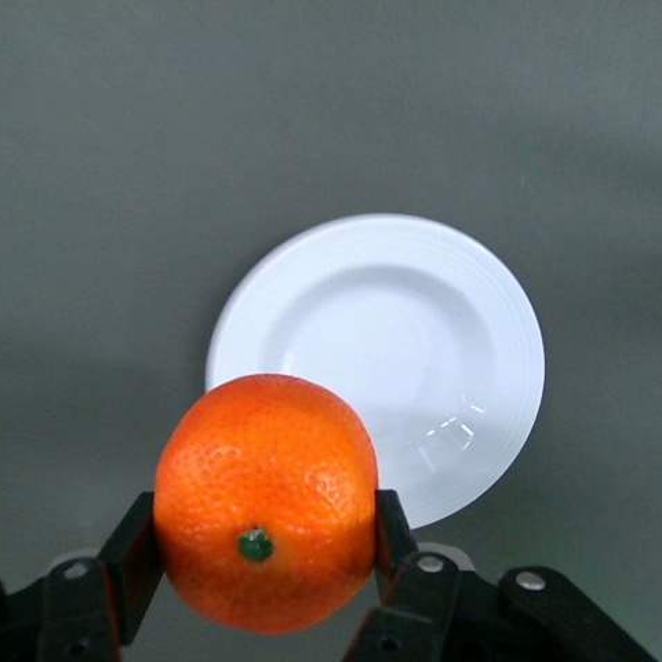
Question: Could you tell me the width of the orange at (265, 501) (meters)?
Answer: Looks like 0.062 meters.

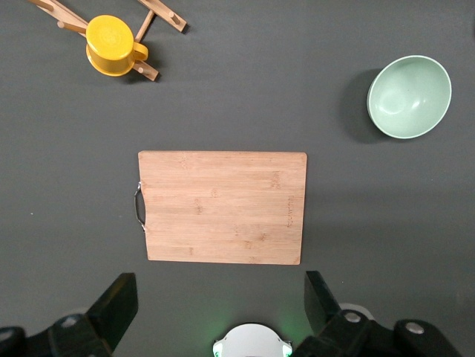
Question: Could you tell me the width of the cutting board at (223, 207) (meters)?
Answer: Looks like 0.326 meters.

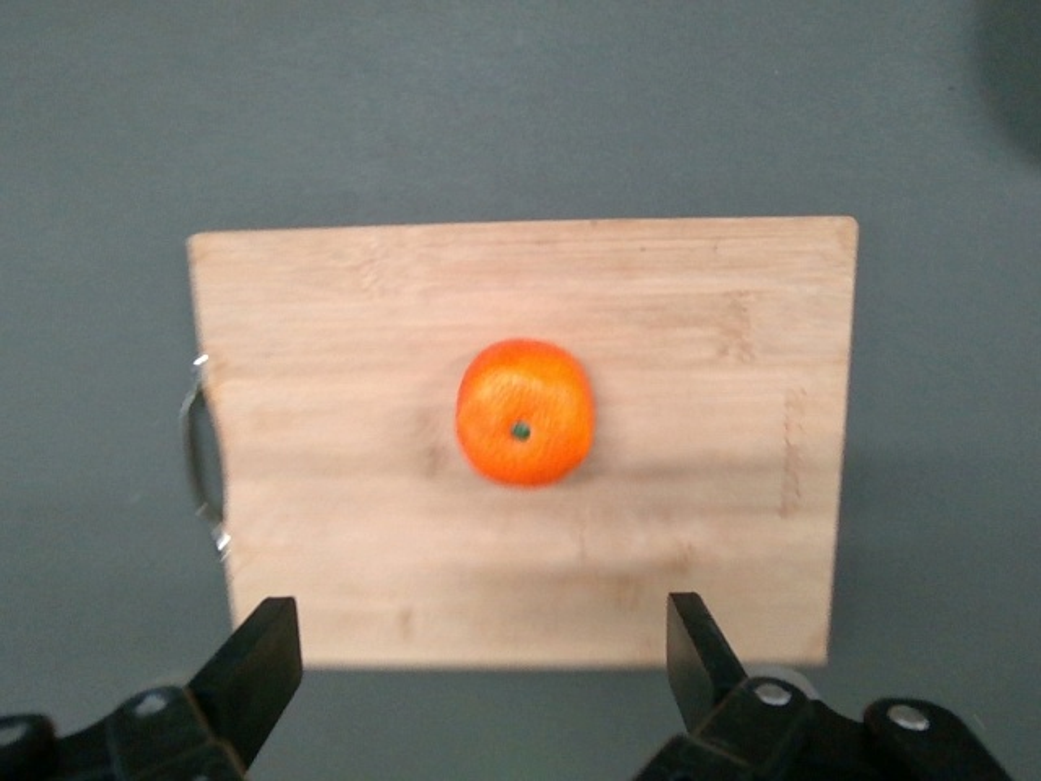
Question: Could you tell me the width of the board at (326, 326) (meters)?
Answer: Looks like 0.325 meters.

